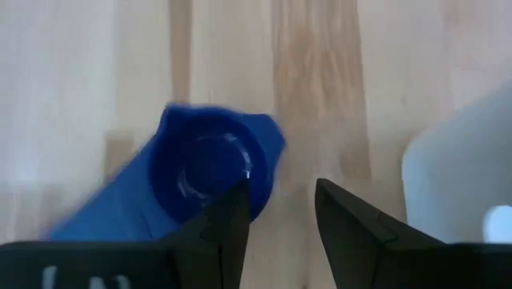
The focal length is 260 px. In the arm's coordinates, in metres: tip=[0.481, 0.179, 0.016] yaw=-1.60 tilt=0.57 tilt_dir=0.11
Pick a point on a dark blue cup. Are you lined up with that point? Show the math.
Dark blue cup: pixel (209, 173)
Where the gripper would land: (283, 190)
Offset right in the image ≈ -0.032 m
Offset up in the image ≈ 0.007 m
Image right, in the arm's axes = (cos(yaw), sin(yaw)) = (cos(-1.60), sin(-1.60)) = (-0.029, -1.000)
Image up, in the arm's axes = (-sin(yaw), cos(yaw)) = (1.000, -0.029)
Move = offset right × image right + offset up × image up = -0.032 × (-0.029, -1.000) + 0.007 × (1.000, -0.029) = (0.008, 0.032) m
Goal = tip + move = (0.481, 0.179) + (0.008, 0.032) = (0.489, 0.211) m
Length of the move = √(0.008² + 0.032²) = 0.033 m
Lined up (within 0.02 m)? 0.033 ≥ 0.02, so no
